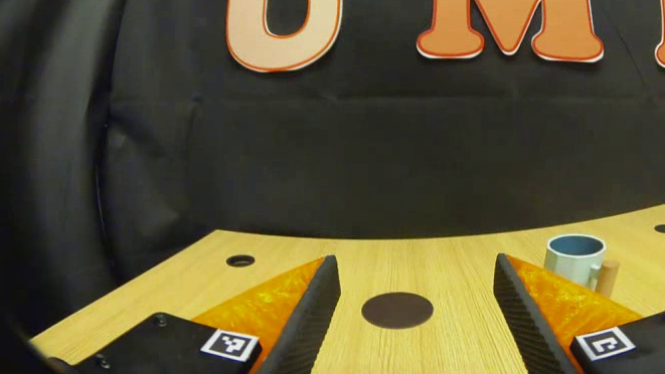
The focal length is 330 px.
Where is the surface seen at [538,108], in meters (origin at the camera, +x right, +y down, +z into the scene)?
(0.396, -0.166, 0.511)

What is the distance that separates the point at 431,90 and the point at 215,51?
479 millimetres

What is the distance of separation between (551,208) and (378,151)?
0.40 m

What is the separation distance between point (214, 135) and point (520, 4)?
28.22 inches

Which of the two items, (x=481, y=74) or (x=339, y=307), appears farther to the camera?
(x=481, y=74)

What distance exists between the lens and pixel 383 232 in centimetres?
66.1

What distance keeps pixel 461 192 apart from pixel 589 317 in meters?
0.56

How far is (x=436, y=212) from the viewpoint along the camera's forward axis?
62.5cm

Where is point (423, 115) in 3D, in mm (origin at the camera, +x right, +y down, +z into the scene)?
(168, -152, 569)

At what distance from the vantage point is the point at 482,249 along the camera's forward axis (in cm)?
50.6

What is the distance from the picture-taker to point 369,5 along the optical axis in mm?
520

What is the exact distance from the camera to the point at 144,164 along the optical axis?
694mm

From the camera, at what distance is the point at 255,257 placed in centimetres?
55.5

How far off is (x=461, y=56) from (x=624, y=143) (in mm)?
433

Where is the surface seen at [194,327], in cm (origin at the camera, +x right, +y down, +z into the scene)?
(-4.6, 5.0, 8.5)

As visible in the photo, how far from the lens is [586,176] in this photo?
20.70 inches

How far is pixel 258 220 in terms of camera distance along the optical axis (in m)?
0.72

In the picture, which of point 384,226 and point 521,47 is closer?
point 521,47

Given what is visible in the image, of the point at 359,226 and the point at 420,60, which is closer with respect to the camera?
the point at 420,60

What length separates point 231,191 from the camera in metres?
0.72

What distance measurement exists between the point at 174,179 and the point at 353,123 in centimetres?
47.1
